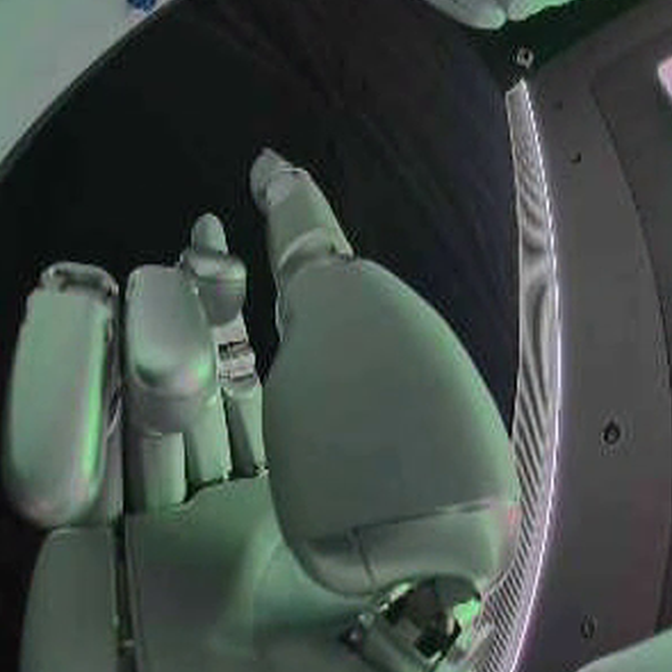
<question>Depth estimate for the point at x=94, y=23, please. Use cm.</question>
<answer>13.2 cm.</answer>
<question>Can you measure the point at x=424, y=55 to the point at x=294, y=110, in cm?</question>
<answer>99.7 cm.</answer>
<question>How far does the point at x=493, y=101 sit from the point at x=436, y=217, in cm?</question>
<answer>144.1 cm.</answer>
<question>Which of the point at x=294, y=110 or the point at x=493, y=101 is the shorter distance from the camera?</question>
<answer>The point at x=294, y=110.</answer>
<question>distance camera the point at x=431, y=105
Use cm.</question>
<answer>117.5 cm.</answer>
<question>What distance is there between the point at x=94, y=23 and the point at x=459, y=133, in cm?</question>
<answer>152.1 cm.</answer>
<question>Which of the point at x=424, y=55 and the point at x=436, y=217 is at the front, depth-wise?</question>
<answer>The point at x=436, y=217.</answer>
